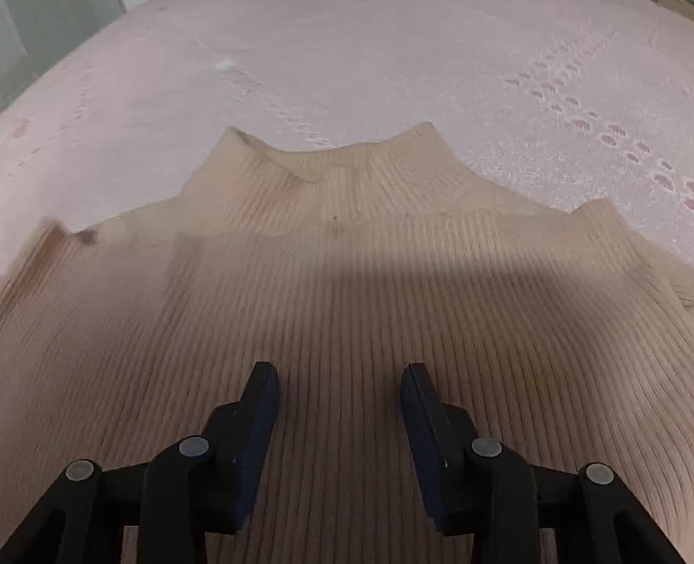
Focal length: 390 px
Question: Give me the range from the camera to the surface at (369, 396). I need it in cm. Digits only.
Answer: 11.7

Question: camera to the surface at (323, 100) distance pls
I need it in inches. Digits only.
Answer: 10.8

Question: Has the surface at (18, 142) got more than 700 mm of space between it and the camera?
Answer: No.

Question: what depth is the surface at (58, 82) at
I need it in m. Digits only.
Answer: 0.532

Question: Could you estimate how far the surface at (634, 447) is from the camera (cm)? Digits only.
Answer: 9.3

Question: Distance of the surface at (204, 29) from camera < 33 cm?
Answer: No.

